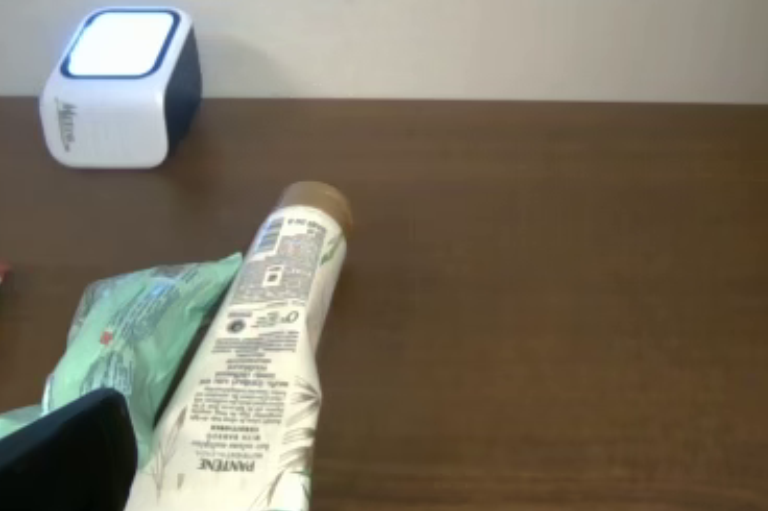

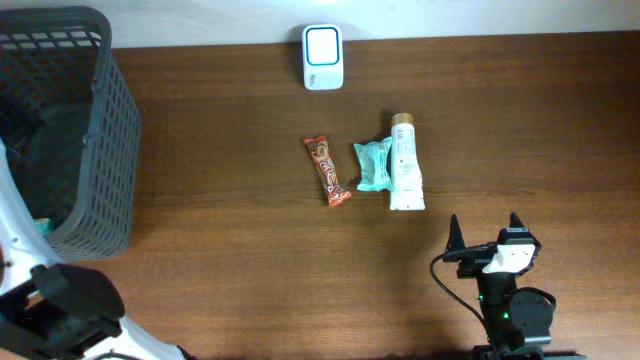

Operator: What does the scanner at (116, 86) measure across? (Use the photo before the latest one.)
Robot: Around 4.7 inches.
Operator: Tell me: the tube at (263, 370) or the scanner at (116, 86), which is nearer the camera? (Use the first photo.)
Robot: The tube.
